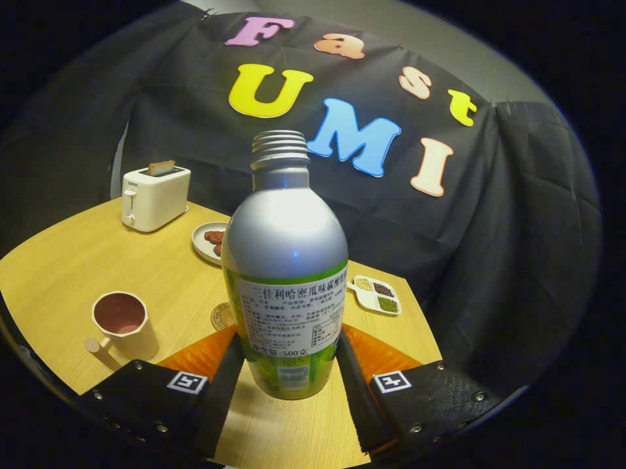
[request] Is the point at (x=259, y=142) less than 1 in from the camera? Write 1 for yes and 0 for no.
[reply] 0
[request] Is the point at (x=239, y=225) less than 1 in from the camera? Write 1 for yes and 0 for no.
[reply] 0
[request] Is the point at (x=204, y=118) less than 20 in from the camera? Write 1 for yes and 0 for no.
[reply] 0
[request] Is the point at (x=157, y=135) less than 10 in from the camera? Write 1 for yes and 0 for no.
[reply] 0
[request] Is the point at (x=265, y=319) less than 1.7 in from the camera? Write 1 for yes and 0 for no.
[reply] 0
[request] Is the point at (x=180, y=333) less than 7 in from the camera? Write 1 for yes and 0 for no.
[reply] 0
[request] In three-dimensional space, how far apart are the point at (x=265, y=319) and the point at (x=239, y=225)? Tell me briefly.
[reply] Straight line: 1.9 in.
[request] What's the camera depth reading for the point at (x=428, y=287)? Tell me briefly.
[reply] Around 33.2 in.
